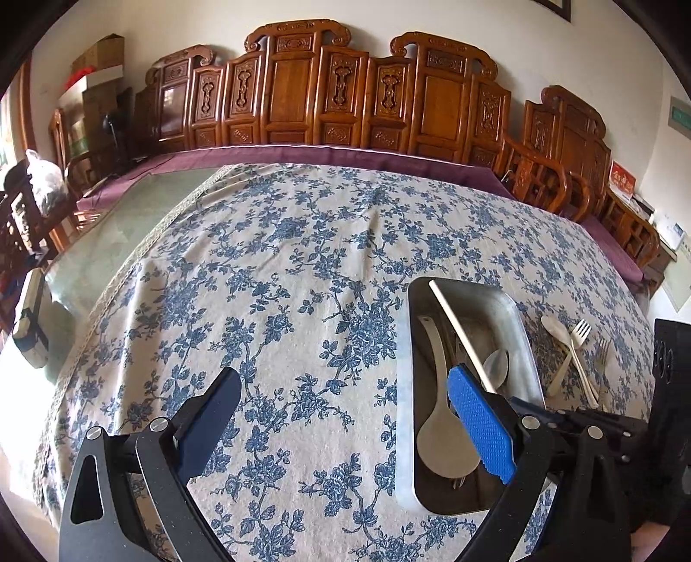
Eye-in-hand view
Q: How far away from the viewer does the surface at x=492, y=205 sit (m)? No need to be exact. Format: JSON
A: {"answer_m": 0.52}
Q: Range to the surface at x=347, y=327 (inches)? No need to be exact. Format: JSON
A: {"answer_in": 11}
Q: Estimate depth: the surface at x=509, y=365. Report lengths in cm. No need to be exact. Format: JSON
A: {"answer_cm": 23}
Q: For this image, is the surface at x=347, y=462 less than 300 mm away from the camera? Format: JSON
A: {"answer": true}
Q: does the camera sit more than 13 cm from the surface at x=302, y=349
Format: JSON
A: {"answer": true}
